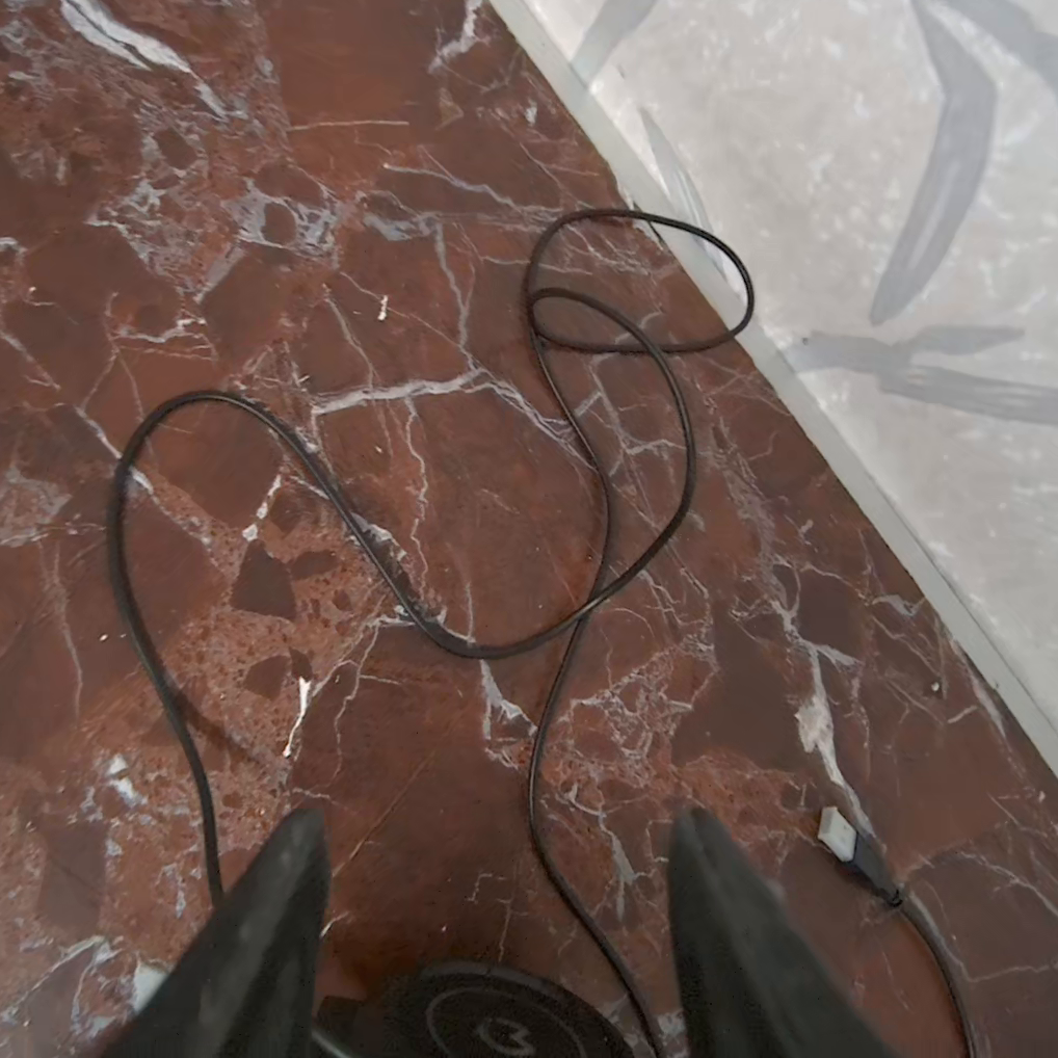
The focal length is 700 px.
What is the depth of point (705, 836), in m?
0.084
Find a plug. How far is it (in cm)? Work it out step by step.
Position in the image: (844, 839)
Edges: (821, 813), (902, 899)
Apparent size = √((902 - 821)² + (899 - 813)²) = 118 px
Actual size ≈ 5.4 cm
Distance from the camera = focal length × actual size / apparent size = 700 × 5.4 / 118 = 32.0 cm
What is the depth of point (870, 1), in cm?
29.5
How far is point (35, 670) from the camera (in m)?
0.253
